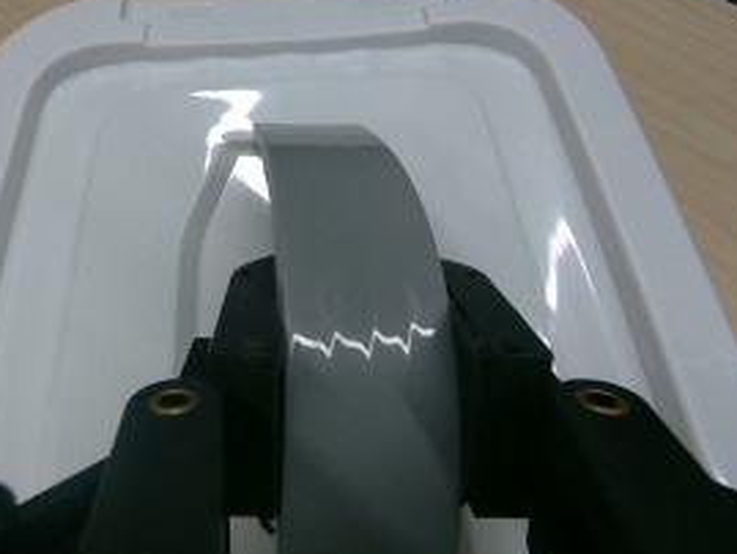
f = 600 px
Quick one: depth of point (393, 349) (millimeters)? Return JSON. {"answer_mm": 83}
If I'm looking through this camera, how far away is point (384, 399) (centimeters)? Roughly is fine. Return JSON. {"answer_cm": 8}
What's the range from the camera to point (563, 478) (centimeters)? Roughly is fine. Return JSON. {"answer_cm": 7}
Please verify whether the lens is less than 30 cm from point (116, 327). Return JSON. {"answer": true}
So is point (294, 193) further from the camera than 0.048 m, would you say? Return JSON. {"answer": true}
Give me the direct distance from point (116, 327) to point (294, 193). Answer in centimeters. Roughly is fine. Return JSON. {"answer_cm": 10}
